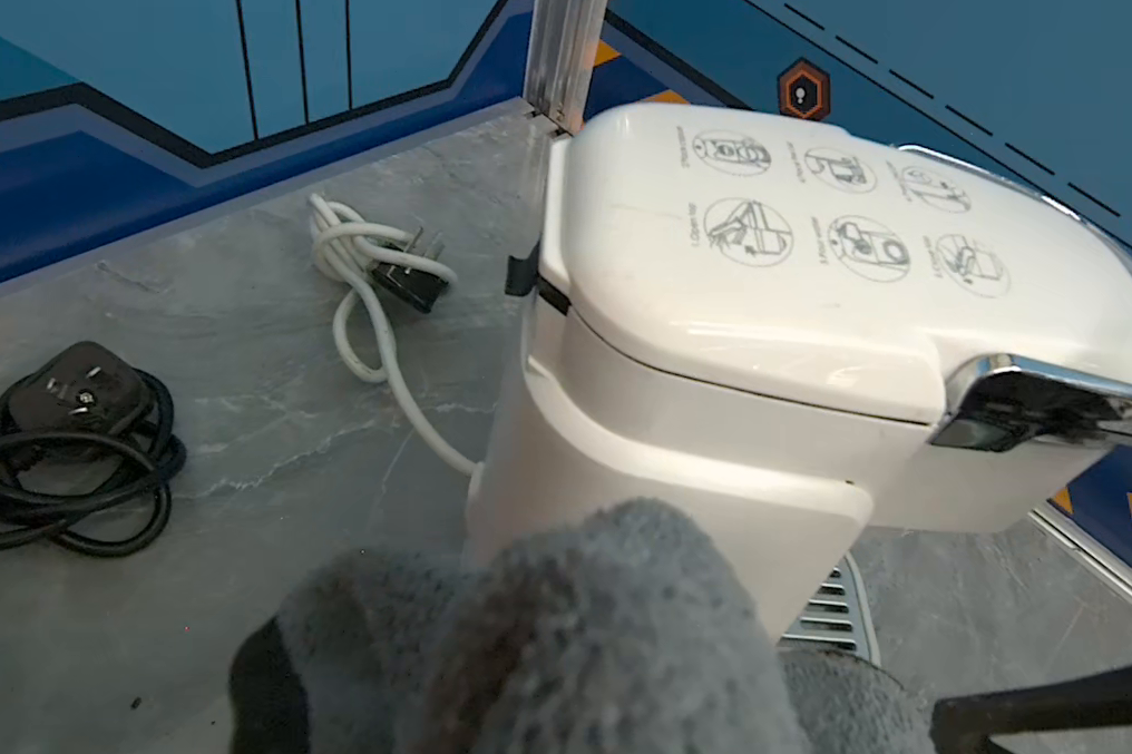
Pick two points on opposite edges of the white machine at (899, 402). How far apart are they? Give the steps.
Actual span: about 16.9 cm
Edges: (524, 313), (1104, 451)
Span in pixels = sqrt((1104 - 524)^2 + (451 - 313)^2) = 596 px
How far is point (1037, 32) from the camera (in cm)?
44.9
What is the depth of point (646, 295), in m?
0.178
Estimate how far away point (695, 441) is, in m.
0.199
